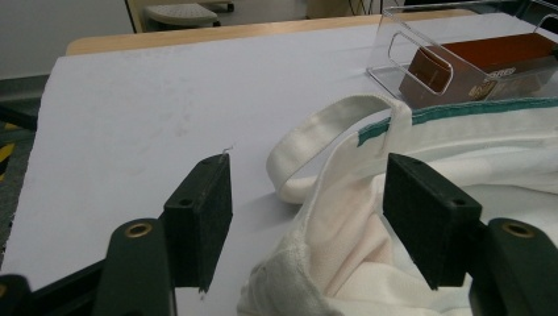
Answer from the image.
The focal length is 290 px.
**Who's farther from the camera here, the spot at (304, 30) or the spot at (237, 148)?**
spot at (304, 30)

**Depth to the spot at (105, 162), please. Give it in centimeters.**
23.4

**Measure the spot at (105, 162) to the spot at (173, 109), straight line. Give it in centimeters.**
8.3

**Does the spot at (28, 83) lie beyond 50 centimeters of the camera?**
yes

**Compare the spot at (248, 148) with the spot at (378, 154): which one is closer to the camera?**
spot at (378, 154)

